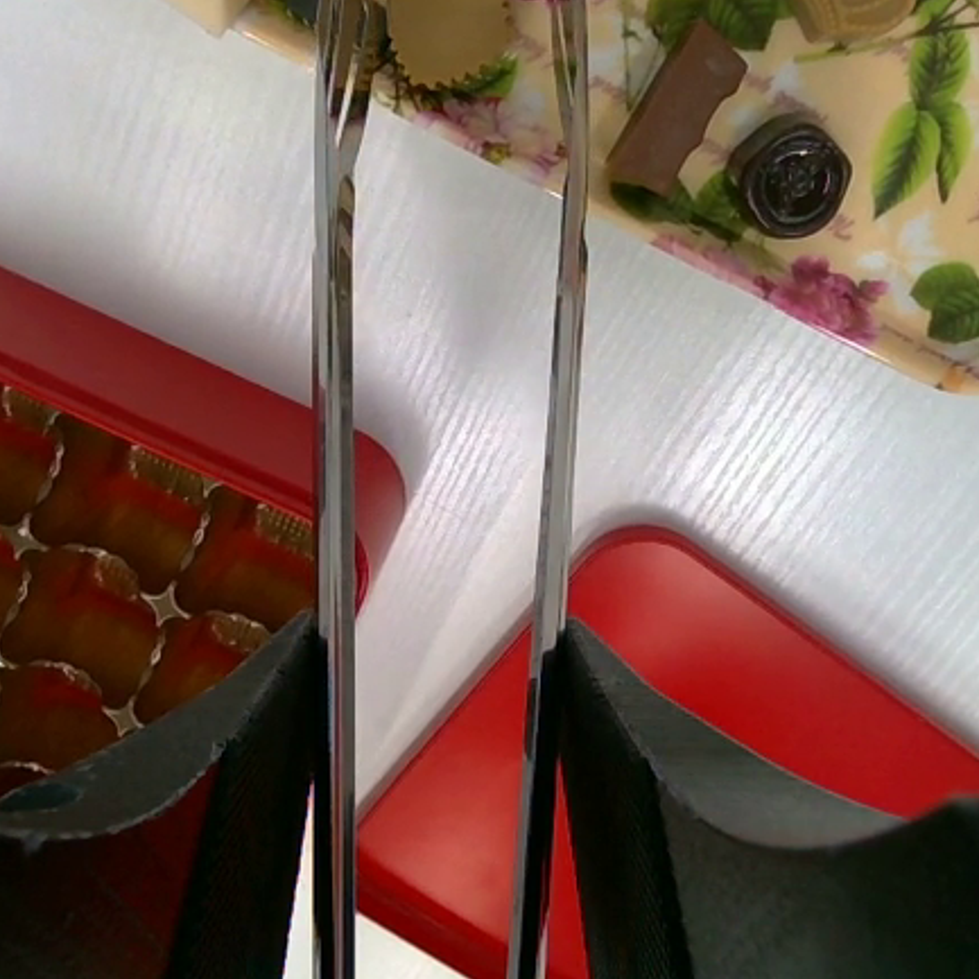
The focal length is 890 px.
- Based on the image, should the gripper go right or left to steer clear of the red lid at pixel column 692, row 629?
Options: left | right
- left
- In the camera image, is the chocolate at pixel column 704, row 73 up or down from the red lid at pixel column 692, row 629?
Options: down | up
- up
- Would moving the chocolate at pixel column 704, row 73 left or right bring it to the horizontal centre of the image?
Options: left | right
- left
